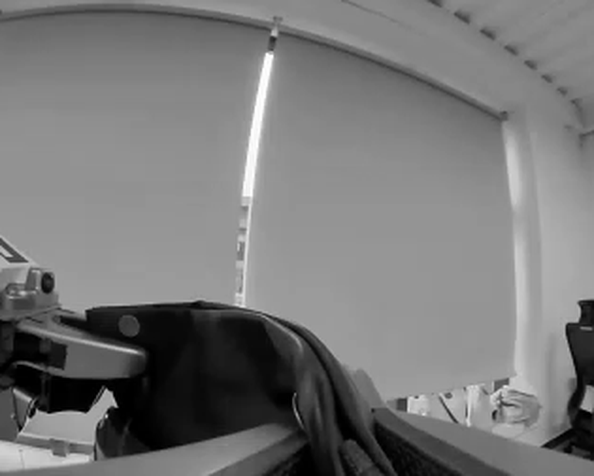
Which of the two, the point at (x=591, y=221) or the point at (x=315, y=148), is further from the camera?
point at (x=591, y=221)

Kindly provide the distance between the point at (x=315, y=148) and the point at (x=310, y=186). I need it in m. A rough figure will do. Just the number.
0.2

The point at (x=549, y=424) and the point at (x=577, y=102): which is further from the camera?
point at (x=577, y=102)

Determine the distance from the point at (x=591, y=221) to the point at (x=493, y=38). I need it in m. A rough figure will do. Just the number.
1.8

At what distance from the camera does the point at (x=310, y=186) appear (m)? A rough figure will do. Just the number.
1.3

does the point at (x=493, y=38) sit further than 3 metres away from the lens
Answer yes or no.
no

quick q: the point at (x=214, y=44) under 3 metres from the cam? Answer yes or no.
yes

